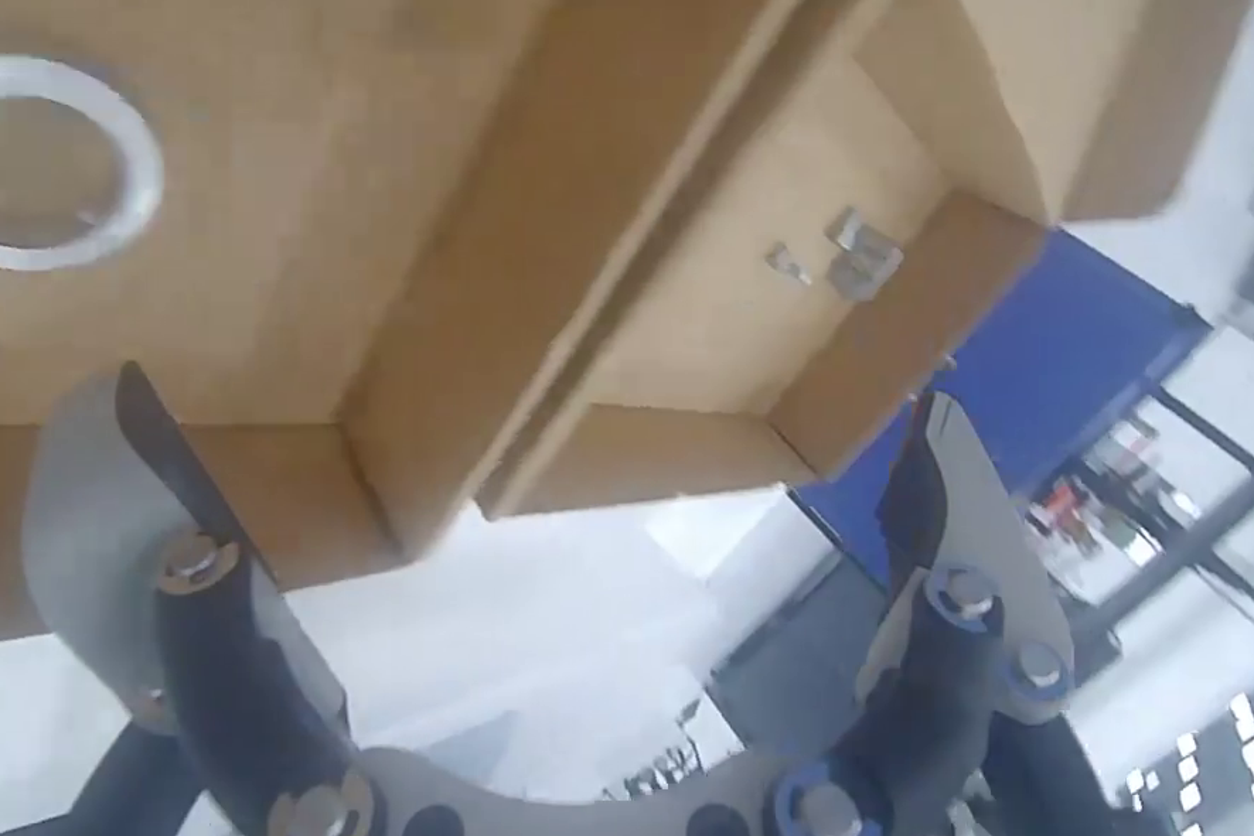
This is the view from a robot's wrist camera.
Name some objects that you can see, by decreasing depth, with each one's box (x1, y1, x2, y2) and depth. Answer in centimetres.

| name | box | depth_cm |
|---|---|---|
| small metal part | [827, 207, 903, 301] | 39.3 |
| small metal part | [157, 530, 239, 596] | 7.6 |

